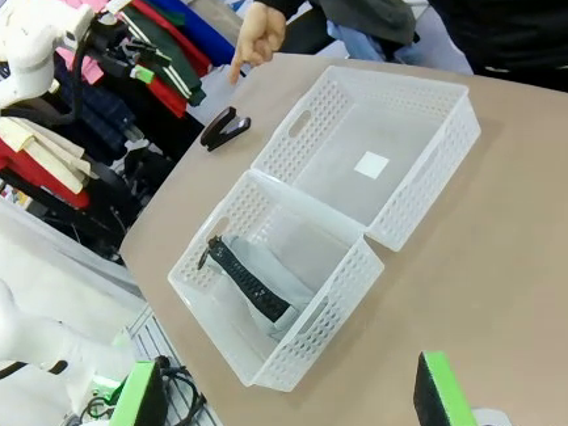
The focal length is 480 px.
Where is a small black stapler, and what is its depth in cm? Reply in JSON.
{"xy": [223, 131], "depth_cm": 100.9}
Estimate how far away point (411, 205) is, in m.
0.534
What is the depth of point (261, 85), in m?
1.034
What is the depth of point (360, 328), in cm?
53.9
